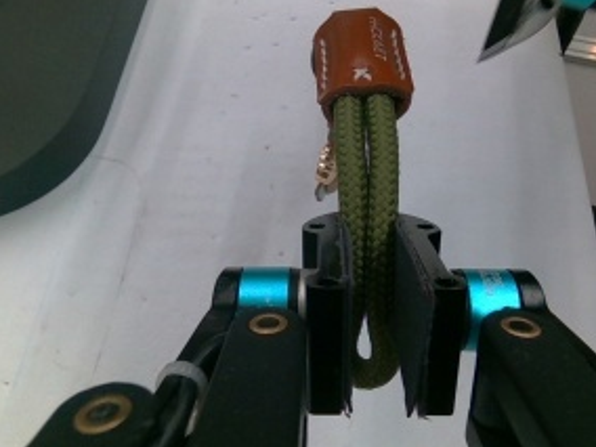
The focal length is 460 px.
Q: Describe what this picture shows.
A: A black robotic gripper with bright blue parts holds a looped green cord with a brown leather end above a white surface, with a dark grey object at the upper left.
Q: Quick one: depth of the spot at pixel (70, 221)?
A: 25.6 cm.
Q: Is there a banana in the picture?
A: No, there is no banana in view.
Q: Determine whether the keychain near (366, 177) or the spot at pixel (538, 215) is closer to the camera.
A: Going with the keychain near (366, 177).
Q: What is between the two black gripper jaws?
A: A green cord loop
